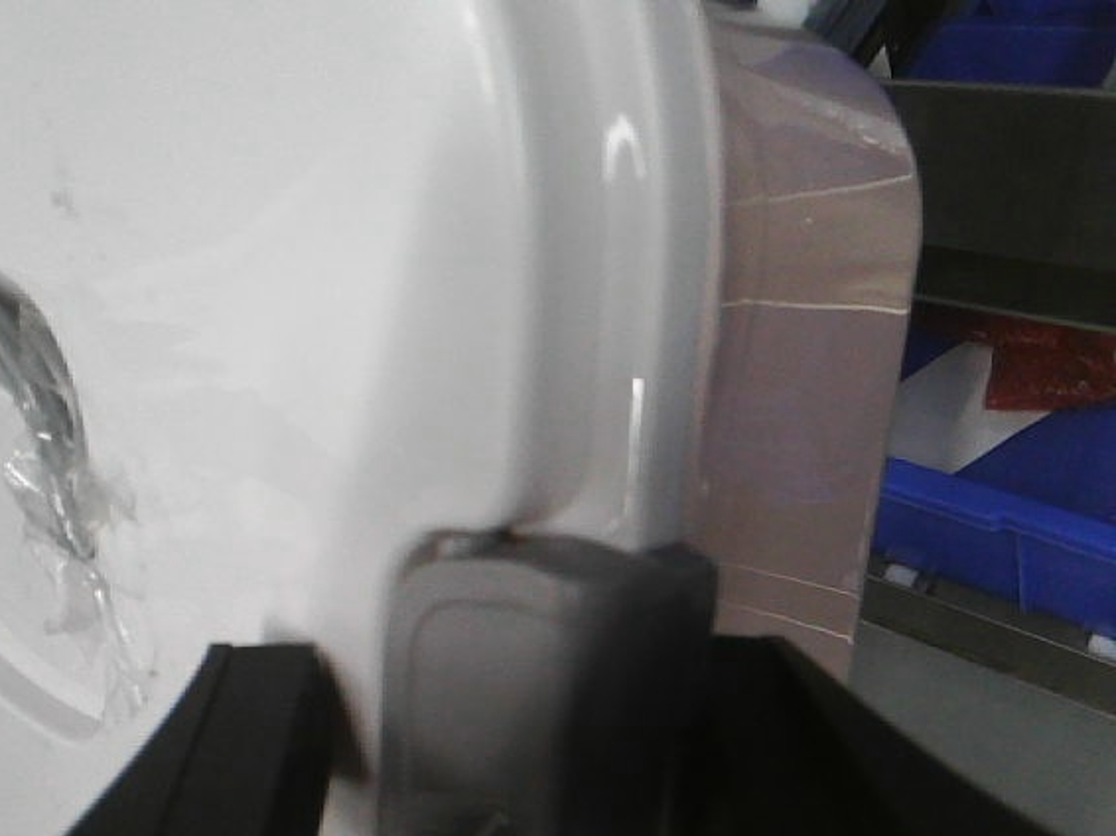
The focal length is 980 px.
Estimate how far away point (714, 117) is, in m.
0.09
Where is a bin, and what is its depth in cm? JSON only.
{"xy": [209, 237], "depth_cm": 11.1}
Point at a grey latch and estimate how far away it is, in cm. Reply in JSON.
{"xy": [525, 691], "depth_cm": 8.5}
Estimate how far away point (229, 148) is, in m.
0.10
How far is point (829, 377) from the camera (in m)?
0.16
